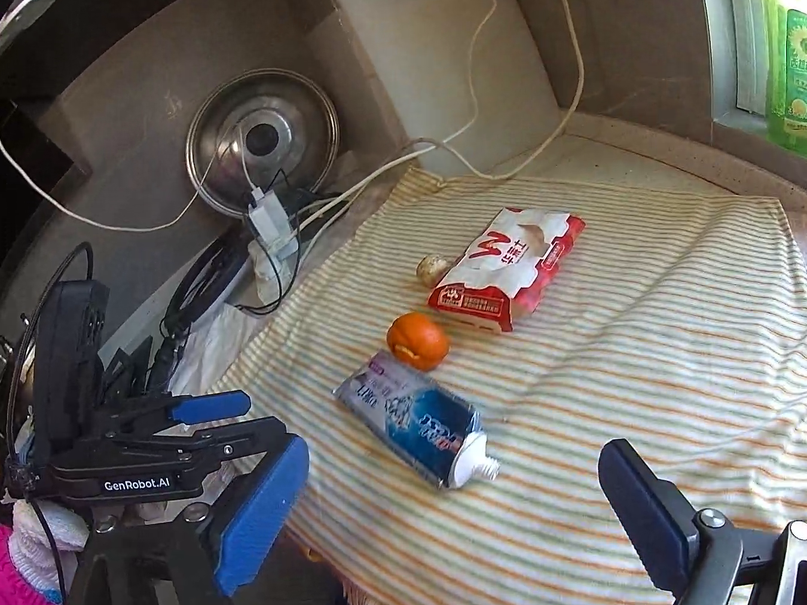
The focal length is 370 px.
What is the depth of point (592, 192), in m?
0.40
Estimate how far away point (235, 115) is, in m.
0.50
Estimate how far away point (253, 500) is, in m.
0.07
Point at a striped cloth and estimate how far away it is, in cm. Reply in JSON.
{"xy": [678, 333], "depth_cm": 23.9}
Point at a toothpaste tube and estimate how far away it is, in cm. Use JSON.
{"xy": [422, 422], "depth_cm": 23.8}
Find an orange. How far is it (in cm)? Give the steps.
Location: (415, 338)
Endpoints: (393, 322), (441, 361)
Span in the image = sqrt((441 - 393)^2 + (361 - 322)^2) = 62 px
Physical span: about 4.9 cm
Distance = focal length * physical span / span in the image = 370 * 4.9 / 62 = 29.2 cm
